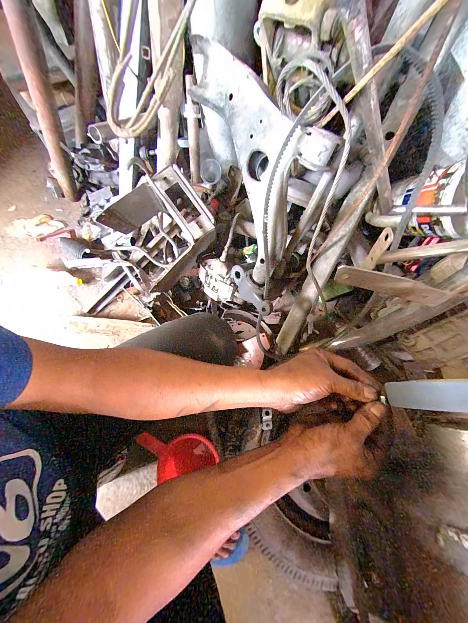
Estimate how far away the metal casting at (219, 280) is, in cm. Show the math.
Edge pixels: (208, 259), (225, 302)
Actual size ≈ 13.6 cm
Size in the image = √((225 − 208)² + (302 − 259)²) = 46 px
Focal length ≈ 220 px
Depth = focal length × actual size ÷ size in the image = 220 × 13.6 ÷ 46 = 65.0 cm
